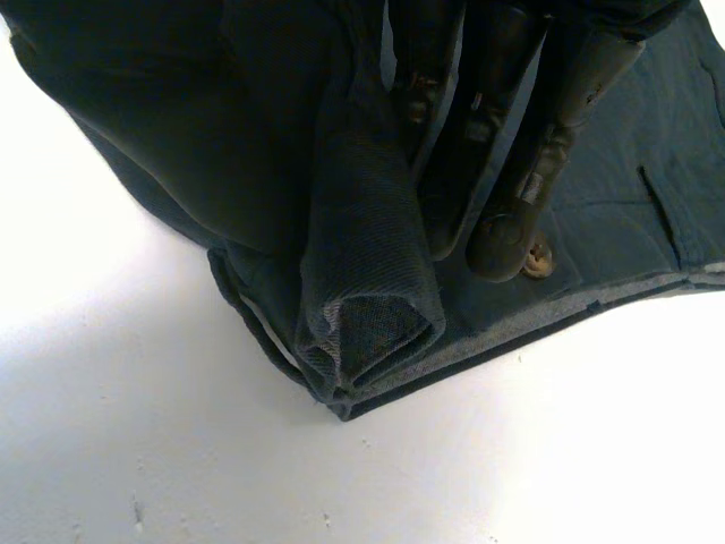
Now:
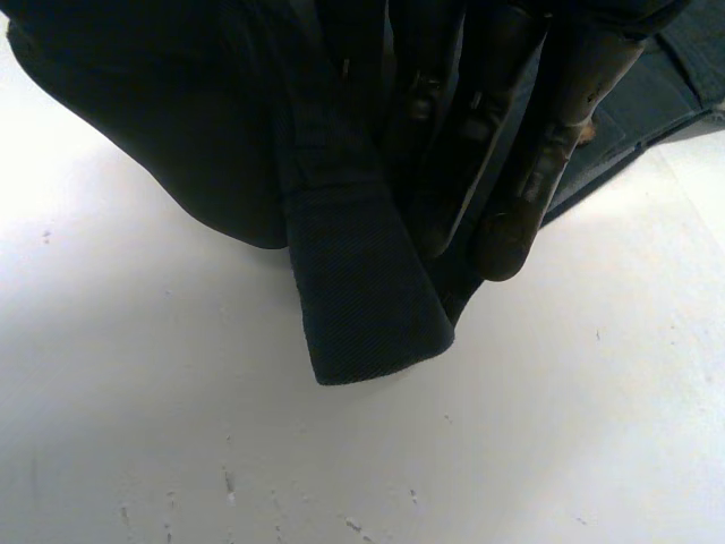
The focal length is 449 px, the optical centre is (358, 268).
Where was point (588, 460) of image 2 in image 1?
[503, 480]
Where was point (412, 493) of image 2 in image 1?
[326, 517]
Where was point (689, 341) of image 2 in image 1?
[608, 362]
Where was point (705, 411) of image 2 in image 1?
[619, 429]
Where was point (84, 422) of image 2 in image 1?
out of view
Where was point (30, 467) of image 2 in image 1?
out of view
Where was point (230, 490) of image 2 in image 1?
[138, 520]
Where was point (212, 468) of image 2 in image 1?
[122, 498]
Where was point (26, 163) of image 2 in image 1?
out of view
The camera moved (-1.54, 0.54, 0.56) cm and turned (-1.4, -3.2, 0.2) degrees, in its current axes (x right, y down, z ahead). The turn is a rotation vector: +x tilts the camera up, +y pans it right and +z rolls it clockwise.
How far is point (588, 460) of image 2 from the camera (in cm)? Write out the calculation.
In image 1: (503, 480)
Lens distortion: small
Corrected for the turn = (503, 480) rotated by (1.4, 3.2, -0.2) degrees = (530, 470)
Shift in x = 530 − 588 = -58 px
Pixels from centre = 530 − 358 = 172 px
Depth = (focal length × move right − pixels from centre × move ahead) / shift = (449 × (-1.54) − 172 × 0.56) / (-58) = (-691.46 − 96.32) / (-58) = -787.78 / (-58) = 13.6 cm
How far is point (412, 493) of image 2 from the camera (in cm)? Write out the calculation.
In image 1: (326, 517)
Lens distortion: small
Corrected for the turn = (326, 517) rotated by (1.4, 3.2, -0.2) degrees = (352, 502)
Shift in x = 352 − 412 = -60 px
Pixels from centre = 352 − 358 = -6 px
Depth = (focal length × move right − pixels from centre × move ahead) / shift = (449 × (-1.54) − (-6) × 0.56) / (-60) = (-691.46 − (-3.36)) / (-60) = -688.1 / (-60) = 11.5 cm
